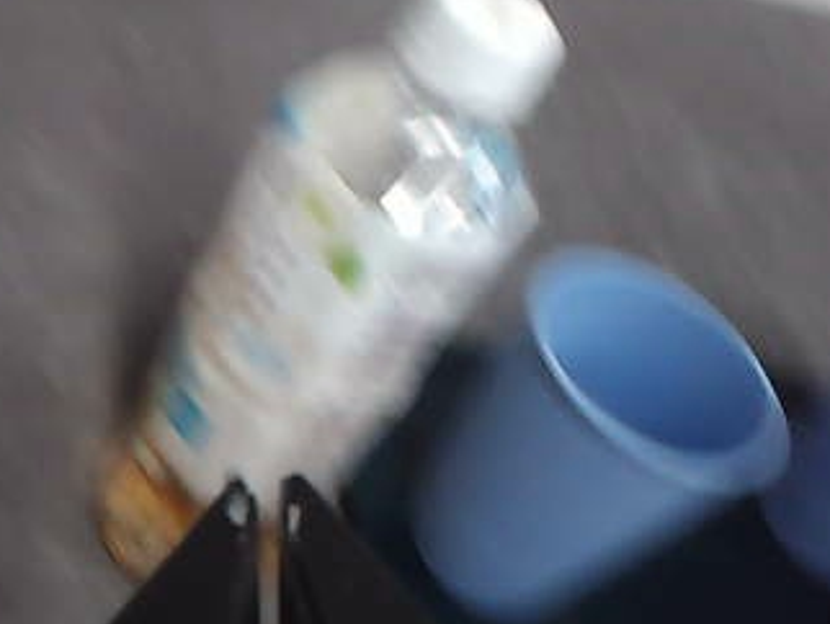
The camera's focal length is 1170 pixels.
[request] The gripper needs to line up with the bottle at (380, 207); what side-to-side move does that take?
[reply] right: 23 mm
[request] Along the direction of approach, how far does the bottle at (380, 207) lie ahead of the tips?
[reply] ~135 mm
